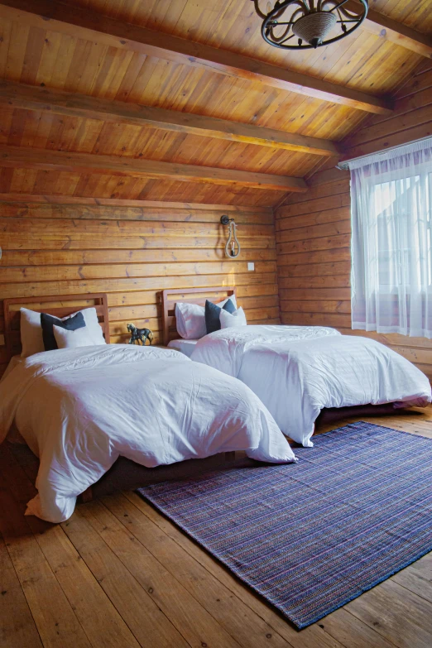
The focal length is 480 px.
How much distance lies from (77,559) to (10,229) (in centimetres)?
320

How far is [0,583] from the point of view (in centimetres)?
193

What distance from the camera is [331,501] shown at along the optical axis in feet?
8.21

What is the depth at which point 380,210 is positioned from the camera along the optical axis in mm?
4820

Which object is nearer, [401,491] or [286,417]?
[401,491]

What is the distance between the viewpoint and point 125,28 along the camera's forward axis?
3.07m

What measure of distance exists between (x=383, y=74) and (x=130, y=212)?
8.96 feet

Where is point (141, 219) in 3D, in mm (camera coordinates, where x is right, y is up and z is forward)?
(-790, 1111, 5121)

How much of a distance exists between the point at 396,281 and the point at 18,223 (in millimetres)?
3623

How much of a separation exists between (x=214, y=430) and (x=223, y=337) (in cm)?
149

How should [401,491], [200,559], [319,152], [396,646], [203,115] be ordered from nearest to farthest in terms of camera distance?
[396,646] < [200,559] < [401,491] < [203,115] < [319,152]

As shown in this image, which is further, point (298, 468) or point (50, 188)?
point (50, 188)

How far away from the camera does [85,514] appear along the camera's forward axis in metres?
2.53

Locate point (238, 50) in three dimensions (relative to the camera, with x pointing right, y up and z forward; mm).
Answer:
(170, 2045, 3586)

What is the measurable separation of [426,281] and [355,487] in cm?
250

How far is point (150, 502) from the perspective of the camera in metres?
2.61

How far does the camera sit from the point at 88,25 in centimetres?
293

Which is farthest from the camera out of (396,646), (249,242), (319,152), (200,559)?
(249,242)

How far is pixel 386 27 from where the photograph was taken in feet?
11.4

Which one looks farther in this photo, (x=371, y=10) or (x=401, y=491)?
(x=371, y=10)

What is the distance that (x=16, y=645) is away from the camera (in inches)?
62.5

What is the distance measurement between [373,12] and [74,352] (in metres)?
3.30

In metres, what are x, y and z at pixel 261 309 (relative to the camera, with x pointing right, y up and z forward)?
(0.59, 0.19, 6.16)
